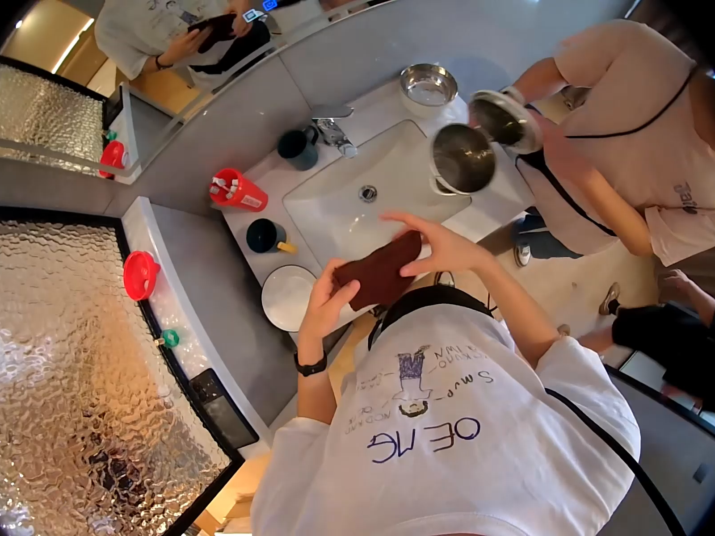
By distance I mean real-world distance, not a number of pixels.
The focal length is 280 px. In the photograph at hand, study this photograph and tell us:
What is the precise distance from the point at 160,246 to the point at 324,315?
388 mm

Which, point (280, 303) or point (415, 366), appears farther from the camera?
point (280, 303)

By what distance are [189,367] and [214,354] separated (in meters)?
0.06

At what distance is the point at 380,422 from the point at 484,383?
127 millimetres

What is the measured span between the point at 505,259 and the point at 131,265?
167.9 centimetres

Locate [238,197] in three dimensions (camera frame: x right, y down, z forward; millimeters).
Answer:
(-280, -171, 593)

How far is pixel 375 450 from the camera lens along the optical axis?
23.0cm

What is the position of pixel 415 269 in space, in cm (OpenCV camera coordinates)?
(8.4, 0.2, 39.5)

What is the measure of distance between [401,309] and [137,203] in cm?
65.8

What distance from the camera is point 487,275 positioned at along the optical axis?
1.241ft

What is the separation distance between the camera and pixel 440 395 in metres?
0.29

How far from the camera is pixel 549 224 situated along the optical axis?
0.65 meters

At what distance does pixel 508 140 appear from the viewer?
0.38 meters

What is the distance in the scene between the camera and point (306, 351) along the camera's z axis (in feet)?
1.31

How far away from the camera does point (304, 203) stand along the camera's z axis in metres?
0.76

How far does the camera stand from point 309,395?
1.347 ft

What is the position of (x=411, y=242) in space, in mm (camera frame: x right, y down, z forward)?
(79, -37, 396)

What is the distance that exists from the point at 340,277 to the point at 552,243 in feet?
2.44

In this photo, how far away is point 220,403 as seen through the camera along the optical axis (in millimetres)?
415
